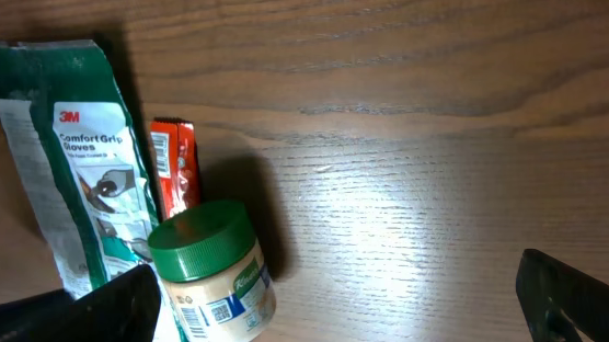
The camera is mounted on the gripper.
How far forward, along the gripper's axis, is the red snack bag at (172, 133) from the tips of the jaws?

164mm

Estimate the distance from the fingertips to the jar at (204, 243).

139mm

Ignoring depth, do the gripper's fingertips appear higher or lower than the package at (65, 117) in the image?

lower

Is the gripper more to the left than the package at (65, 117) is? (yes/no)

no

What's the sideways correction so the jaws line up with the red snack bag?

112mm to the left

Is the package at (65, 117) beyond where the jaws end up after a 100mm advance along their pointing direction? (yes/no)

yes

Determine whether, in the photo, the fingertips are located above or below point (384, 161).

below

